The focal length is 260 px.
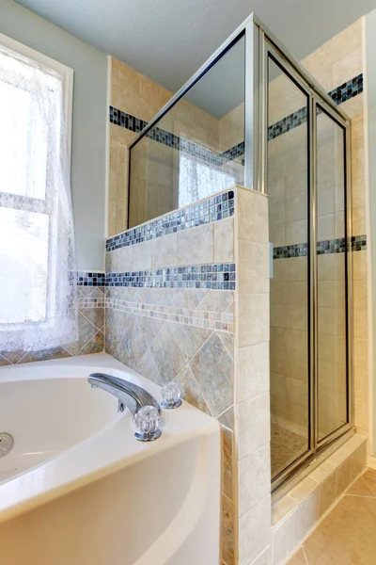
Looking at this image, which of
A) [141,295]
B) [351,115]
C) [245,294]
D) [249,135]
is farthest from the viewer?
[351,115]

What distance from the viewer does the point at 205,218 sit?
847mm

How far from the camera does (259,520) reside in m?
0.77

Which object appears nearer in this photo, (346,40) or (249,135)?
(249,135)

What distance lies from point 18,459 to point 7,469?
0.05 metres

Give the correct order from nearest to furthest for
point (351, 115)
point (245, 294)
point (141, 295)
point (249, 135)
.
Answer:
point (245, 294)
point (249, 135)
point (141, 295)
point (351, 115)

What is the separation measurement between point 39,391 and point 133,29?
1946 mm

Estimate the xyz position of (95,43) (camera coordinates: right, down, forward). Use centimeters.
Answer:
(-55, -142, 155)

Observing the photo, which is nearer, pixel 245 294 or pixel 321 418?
pixel 245 294

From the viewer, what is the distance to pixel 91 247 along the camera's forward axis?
154 cm

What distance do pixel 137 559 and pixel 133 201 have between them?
157 cm

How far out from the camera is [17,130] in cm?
125

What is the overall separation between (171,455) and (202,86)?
1.53 meters

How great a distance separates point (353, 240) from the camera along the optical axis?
145cm

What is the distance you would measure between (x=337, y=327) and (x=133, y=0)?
6.42 ft

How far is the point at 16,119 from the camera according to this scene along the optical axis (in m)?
1.24

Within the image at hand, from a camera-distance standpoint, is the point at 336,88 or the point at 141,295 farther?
the point at 336,88

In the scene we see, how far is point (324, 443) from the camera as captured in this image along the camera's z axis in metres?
1.22

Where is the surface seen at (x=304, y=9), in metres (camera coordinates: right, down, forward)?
(0.60, -1.41, 1.35)

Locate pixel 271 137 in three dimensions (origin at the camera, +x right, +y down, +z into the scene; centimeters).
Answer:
(32, -55, 100)

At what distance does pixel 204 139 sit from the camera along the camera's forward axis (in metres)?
1.48

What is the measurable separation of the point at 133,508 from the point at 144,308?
72 centimetres

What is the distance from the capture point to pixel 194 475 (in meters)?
0.70
